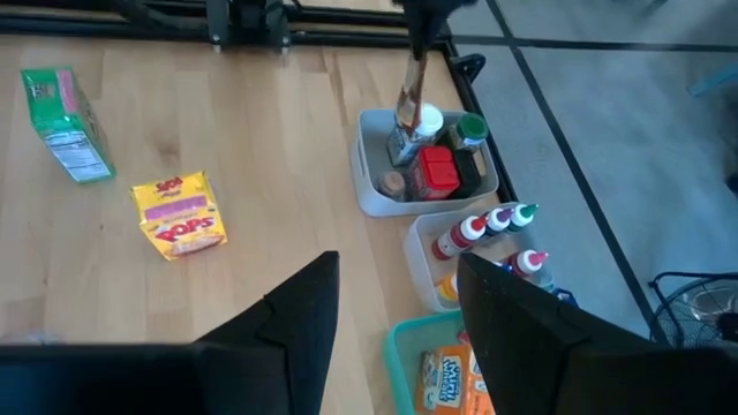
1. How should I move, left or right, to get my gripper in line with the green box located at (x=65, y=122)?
left
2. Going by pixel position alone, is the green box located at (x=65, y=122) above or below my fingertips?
above
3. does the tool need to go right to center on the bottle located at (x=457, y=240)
yep
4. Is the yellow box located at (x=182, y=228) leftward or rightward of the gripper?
left
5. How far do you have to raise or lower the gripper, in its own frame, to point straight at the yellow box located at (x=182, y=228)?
down 10.4 cm
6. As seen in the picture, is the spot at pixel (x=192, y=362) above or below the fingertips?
below
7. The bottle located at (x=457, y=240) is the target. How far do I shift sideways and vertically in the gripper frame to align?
right 10.6 cm, down 16.0 cm
